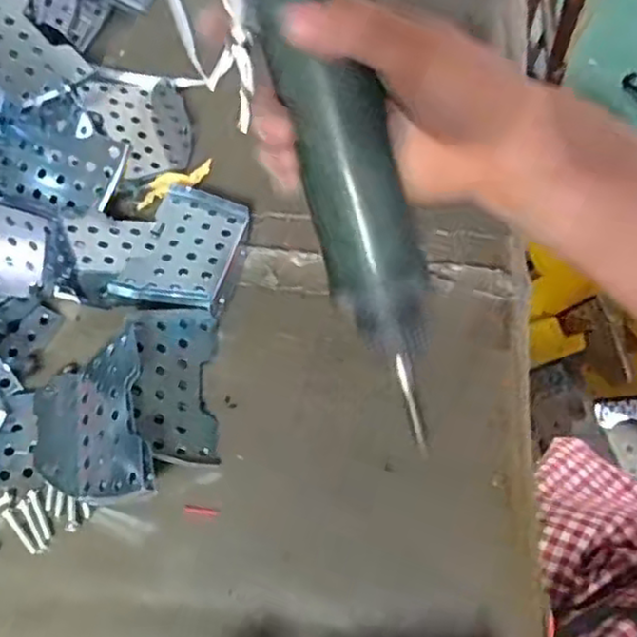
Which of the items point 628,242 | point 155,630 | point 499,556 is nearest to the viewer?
point 155,630

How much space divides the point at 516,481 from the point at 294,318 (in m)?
0.128

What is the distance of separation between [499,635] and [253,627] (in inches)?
3.99

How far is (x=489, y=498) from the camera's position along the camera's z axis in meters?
0.321

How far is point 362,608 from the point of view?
0.291 m

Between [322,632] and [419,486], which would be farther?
[419,486]

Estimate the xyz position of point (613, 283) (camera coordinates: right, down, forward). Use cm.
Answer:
(14.4, -1.6, 36.2)

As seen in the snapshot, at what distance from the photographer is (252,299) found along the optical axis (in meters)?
0.344

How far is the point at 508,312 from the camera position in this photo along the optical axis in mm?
363

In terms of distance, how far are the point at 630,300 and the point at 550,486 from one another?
173 millimetres

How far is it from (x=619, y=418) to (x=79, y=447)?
117.0cm

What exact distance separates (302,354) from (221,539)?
0.094 m

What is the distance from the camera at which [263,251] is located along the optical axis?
354mm

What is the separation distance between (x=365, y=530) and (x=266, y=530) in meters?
0.043

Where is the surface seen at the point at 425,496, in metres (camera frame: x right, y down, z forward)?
(0.047, 0.080, 0.315)

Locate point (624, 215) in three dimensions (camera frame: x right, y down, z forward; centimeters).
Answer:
(13.7, -4.6, 33.3)

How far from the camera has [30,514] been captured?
0.285 meters

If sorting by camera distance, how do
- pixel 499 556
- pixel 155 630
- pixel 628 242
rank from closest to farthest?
pixel 155 630
pixel 499 556
pixel 628 242

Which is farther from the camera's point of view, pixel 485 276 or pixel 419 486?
pixel 485 276

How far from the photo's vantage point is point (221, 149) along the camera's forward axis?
384 mm

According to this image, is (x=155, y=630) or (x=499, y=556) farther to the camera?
(x=499, y=556)

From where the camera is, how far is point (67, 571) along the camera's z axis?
279 mm

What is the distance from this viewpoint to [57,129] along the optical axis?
34.9 cm
